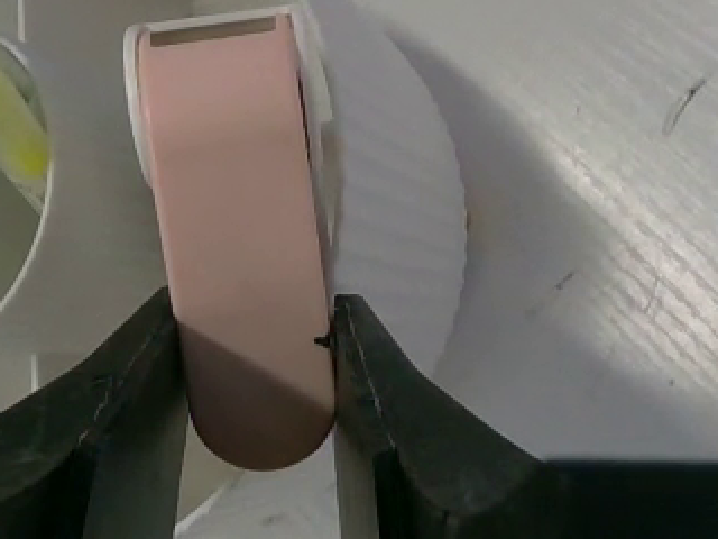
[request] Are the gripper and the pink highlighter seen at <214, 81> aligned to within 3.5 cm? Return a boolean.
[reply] false
